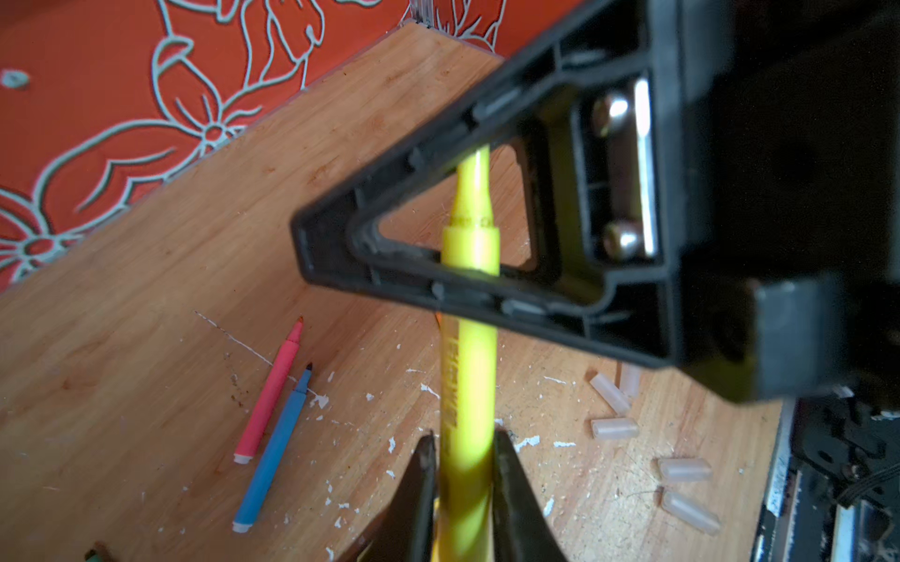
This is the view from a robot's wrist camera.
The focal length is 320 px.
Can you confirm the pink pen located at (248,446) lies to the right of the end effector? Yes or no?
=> No
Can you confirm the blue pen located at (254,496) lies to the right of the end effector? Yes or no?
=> No
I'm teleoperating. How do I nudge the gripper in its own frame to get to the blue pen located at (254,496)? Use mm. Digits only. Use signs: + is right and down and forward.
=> [-159, 174, 89]
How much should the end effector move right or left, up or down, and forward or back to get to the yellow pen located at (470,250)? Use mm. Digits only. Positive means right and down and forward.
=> [4, -57, 9]
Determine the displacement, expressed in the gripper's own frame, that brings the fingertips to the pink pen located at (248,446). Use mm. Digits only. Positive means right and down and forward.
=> [-175, 156, 117]
